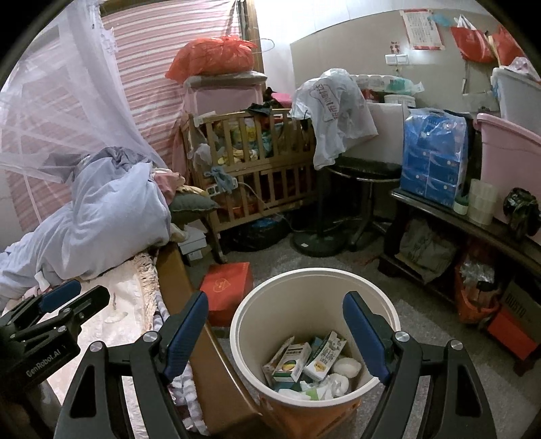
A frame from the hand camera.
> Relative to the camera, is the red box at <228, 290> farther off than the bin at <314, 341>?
Yes.
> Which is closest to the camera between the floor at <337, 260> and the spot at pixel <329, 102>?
Going with the spot at pixel <329, 102>.
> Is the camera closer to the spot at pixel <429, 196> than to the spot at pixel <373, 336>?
No.
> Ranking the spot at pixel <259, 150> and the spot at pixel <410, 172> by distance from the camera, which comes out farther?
That would be the spot at pixel <259, 150>.
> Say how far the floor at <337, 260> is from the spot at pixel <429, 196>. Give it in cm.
approx 62.7 centimeters
